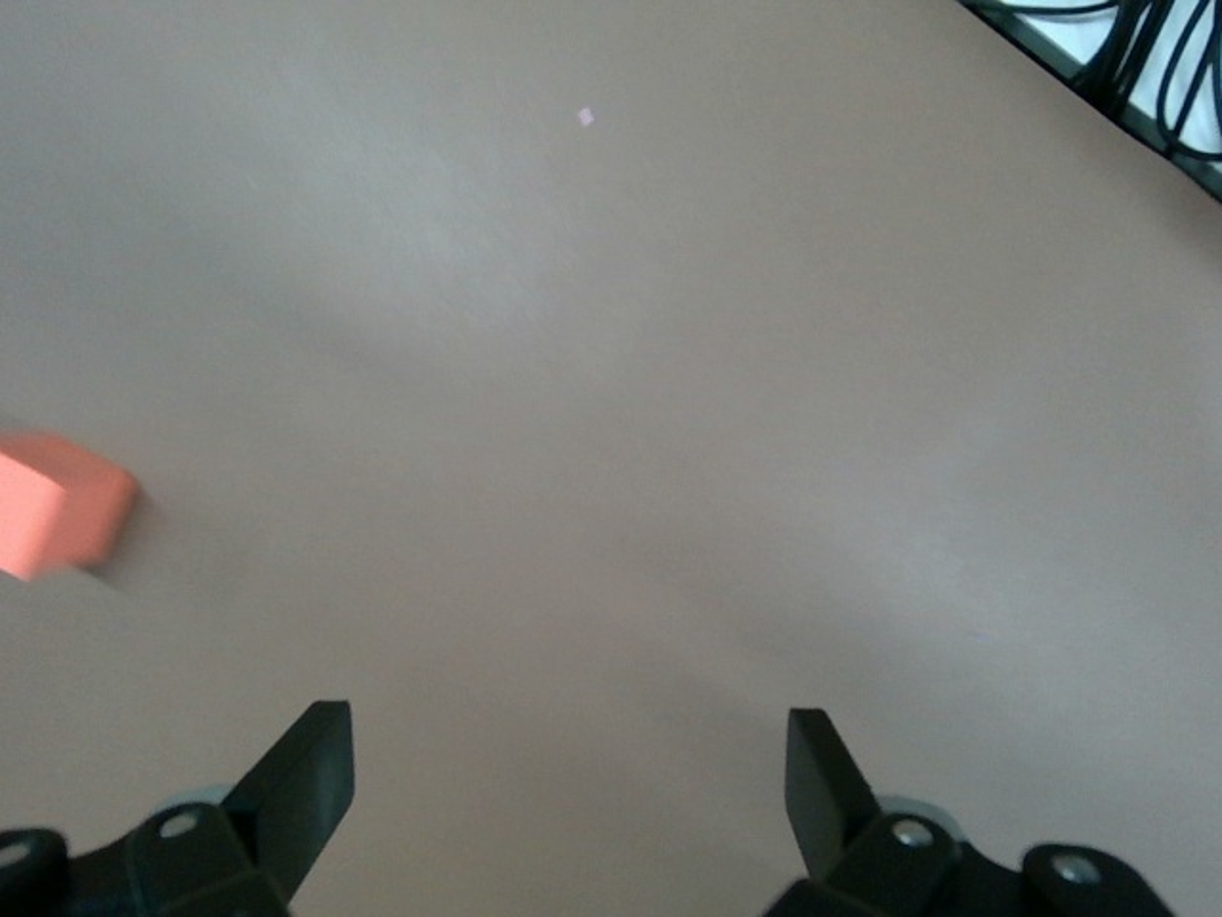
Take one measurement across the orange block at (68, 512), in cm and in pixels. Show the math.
Actual size: about 7.6 cm
Endpoints: (68, 442), (68, 564)
Size in pixels = 564 - 442 = 122 px
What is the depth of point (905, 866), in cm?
9.8
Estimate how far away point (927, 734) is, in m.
0.477
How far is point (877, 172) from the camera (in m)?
0.445
